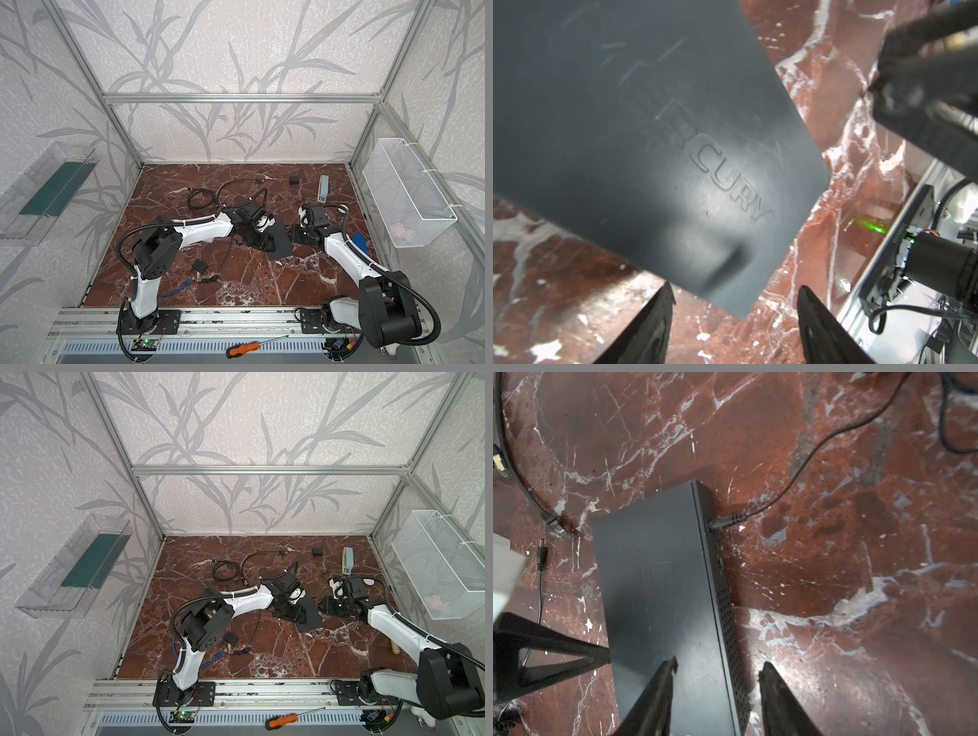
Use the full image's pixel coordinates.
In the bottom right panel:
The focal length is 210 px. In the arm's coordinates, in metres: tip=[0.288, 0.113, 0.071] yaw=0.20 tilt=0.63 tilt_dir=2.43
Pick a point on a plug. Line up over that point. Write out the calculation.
Plug: pixel (542, 554)
Spot straight below the gripper: (747, 626)
Gap right in the image: about -0.236 m
Gap up in the image: about 0.051 m
Image right, in the arm's axes = (cos(yaw), sin(yaw)) = (cos(0.20), sin(0.20)) = (0.980, 0.199)
Image up, in the arm's axes = (-sin(yaw), cos(yaw)) = (-0.199, 0.980)
Move = gap right * image right + gap up * image up = -0.236 * (0.980, 0.199) + 0.051 * (-0.199, 0.980) = (-0.241, 0.003) m
New position = tip + move = (0.288, 0.113) + (-0.241, 0.003) = (0.047, 0.116) m
Length of the move = sqrt((-0.241)^2 + 0.003^2) = 0.241 m
Already lined up (within 0.02 m)? 0.241 >= 0.02, so no
